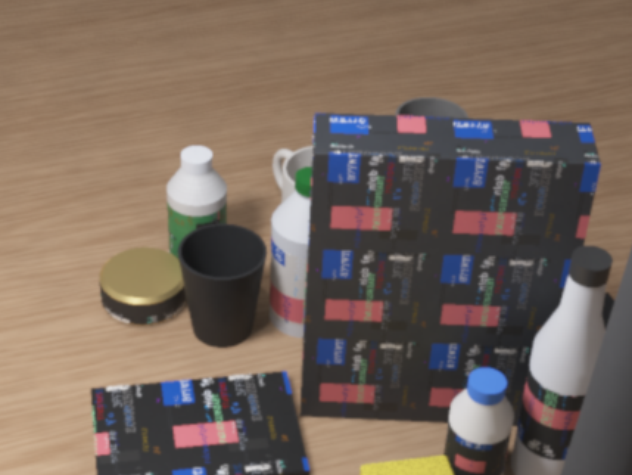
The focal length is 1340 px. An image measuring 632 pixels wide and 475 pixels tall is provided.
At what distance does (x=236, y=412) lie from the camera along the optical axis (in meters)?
1.187

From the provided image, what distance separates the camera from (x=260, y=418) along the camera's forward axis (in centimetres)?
118.2

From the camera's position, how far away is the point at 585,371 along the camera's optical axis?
3.473ft

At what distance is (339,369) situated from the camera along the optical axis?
3.813 ft

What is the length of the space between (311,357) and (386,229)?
0.152 metres

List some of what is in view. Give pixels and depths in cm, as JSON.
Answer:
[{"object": "book", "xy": [196, 435], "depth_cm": 116.2}, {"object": "box", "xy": [435, 255], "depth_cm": 108.4}, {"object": "can", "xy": [142, 286], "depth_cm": 127.6}]

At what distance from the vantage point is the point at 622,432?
762 mm

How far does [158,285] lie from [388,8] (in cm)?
67.3

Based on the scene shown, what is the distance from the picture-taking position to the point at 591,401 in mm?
780

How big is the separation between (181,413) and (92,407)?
80mm

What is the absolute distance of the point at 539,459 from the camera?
3.687ft

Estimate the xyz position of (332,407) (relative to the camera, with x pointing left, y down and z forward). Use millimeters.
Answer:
(-14, 151, 1191)

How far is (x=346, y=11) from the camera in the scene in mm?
1788

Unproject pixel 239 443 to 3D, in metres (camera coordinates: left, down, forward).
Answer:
(0.066, 0.178, 1.158)

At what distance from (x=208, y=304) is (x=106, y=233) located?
218mm
